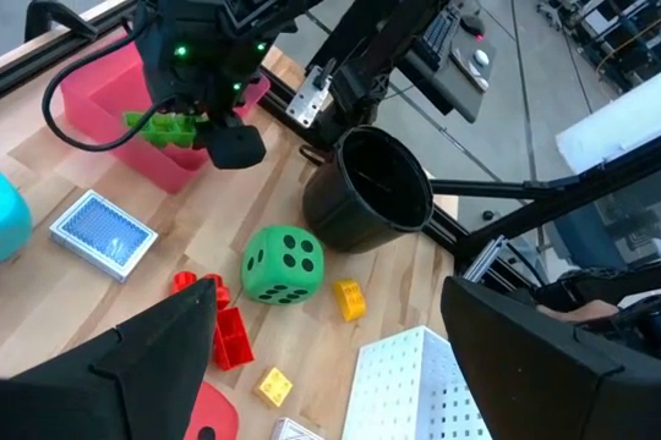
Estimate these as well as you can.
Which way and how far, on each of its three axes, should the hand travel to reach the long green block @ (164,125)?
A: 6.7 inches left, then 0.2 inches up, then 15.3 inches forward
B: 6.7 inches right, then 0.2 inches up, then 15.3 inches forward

A

